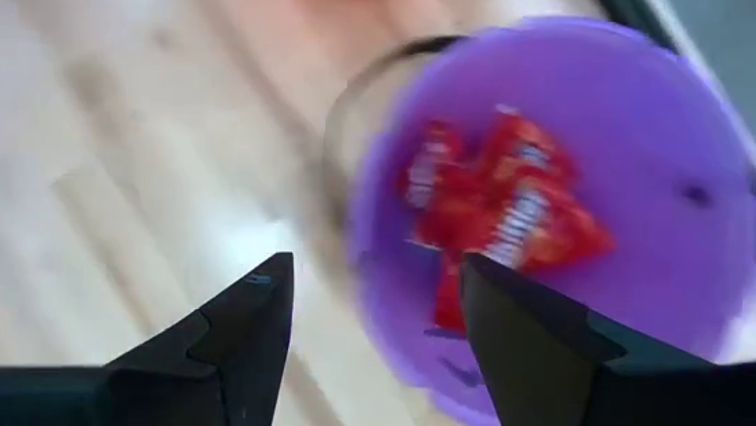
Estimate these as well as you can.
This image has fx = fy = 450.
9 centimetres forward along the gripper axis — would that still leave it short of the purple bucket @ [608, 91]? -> Yep
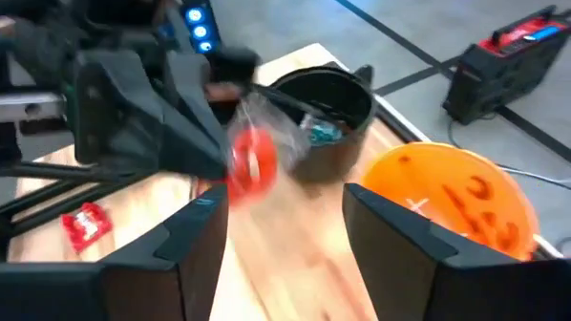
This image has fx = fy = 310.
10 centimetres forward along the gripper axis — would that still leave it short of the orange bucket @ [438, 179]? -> Yep
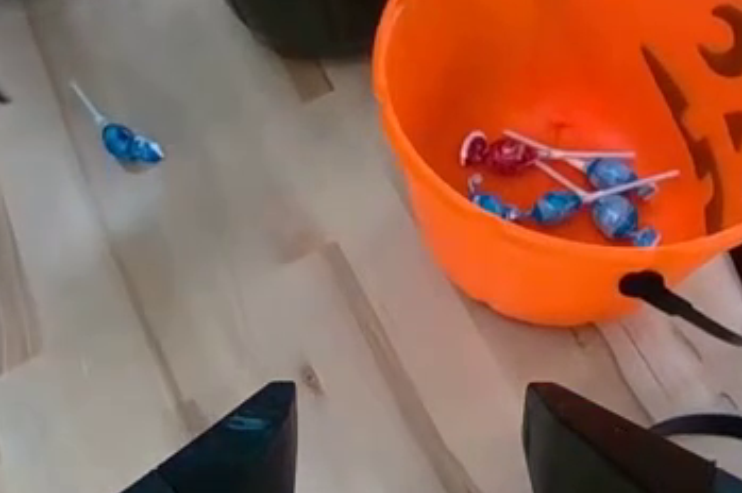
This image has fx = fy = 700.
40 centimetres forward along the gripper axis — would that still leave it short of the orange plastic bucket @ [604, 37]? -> Nope
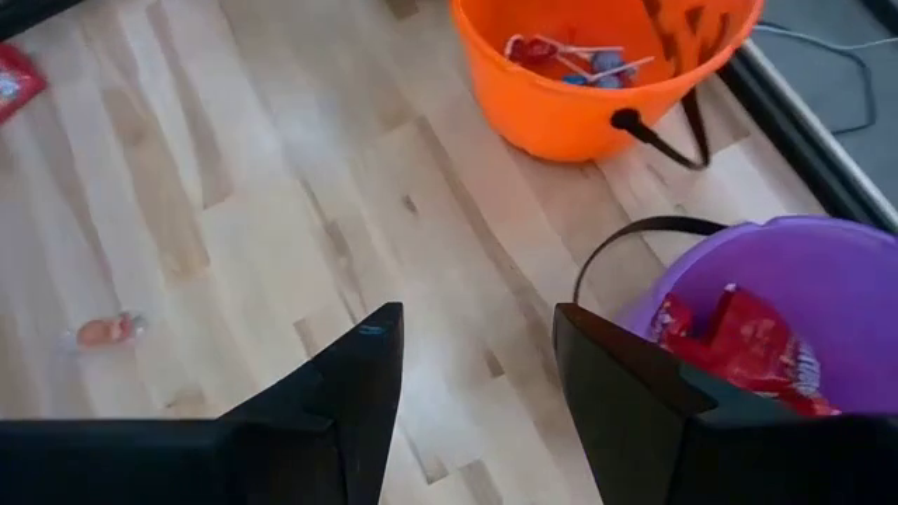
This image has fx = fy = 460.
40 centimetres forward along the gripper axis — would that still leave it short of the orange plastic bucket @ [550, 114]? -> Nope
